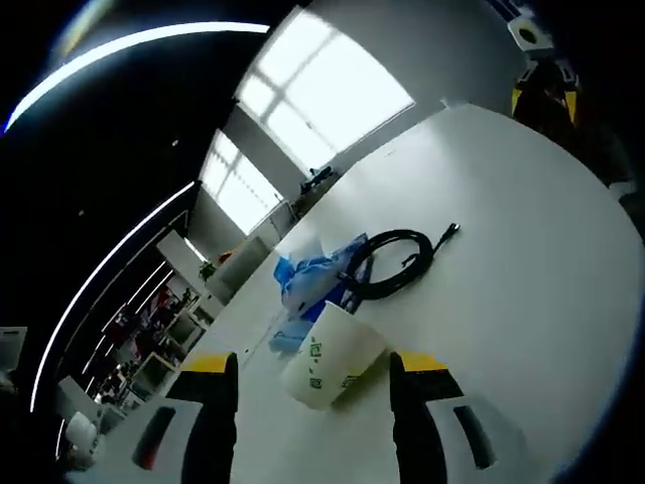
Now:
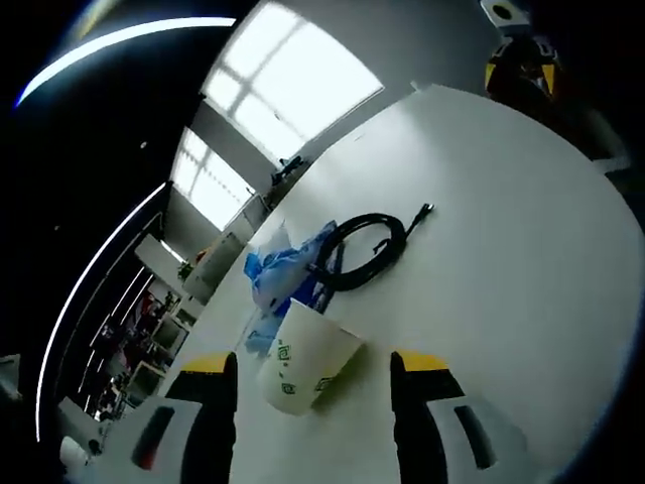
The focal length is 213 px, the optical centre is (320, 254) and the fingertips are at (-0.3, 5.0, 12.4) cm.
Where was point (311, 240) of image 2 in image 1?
[342, 250]
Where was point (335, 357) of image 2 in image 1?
[362, 357]
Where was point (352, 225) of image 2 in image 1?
[382, 239]
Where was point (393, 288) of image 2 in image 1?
[419, 300]
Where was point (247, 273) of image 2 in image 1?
[276, 277]
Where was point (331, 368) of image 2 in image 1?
[358, 367]
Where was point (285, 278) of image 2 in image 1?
[316, 284]
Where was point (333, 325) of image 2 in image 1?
[365, 327]
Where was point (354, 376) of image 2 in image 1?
[376, 377]
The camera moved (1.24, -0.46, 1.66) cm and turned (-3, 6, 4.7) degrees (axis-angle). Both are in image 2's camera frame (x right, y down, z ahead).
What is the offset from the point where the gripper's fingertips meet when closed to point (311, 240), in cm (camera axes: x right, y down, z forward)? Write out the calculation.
Same point in image 1: (342, 250)
Lens distortion: small
With the camera's turn undone = (342, 250) rotated by (3, -6, -4.7) degrees = (319, 238)
Shift in x = 319 - 311 = 8 px, too small to triangulate
Depth by eye ≈ 38.1 cm
Right of the camera = (x - centre x) · depth / focal length = (311 - 320) · 38.1 / 213 = -1.6 cm
Down from the camera = (y - centre y) · depth / focal length = (240 - 254) · 38.1 / 213 = -2.5 cm
Offset = (right, down, depth) - fingertips = (-1.6, -2.5, 38.1) - (-0.3, 5.0, 12.4) = (-1.3, -7.5, 25.7) cm
Between the fingers? no
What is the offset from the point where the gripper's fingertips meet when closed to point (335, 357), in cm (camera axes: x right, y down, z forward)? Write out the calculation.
Same point in image 1: (362, 357)
Lens distortion: small
With the camera's turn undone = (362, 357) rotated by (3, -6, -4.7) degrees = (346, 339)
Shift in y = 339 - 357 = -18 px
Pixels from centre = 339 - 254 = 85 px
Depth = (focal length · move down - pixels from centre · move ahead) / shift = (213 · (-0.46) - 85 · 1.66) / (-18) = (-97.98 - 141.1) / (-18) = -239.08 / (-18) = 13.3 cm
Right of the camera ≈ 1.0 cm
Down from the camera ≈ 7.0 cm
Offset = (right, down, depth) - fingertips = (1.0, 7.0, 13.3) - (-0.3, 5.0, 12.4) = (1.3, 2.0, 0.9) cm
Between the fingers? no
